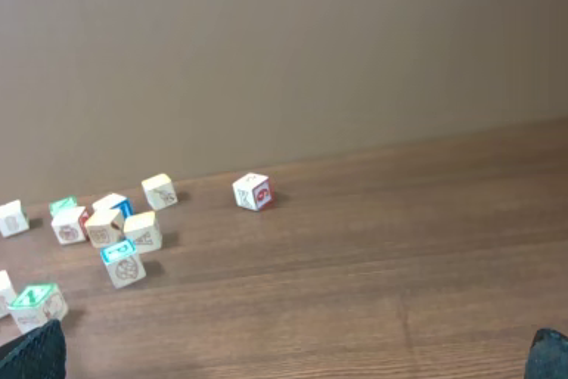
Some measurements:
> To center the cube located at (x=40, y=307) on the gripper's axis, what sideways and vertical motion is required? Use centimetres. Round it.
21 centimetres to the left / 19 centimetres down
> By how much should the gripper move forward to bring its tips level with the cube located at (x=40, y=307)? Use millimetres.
242 millimetres
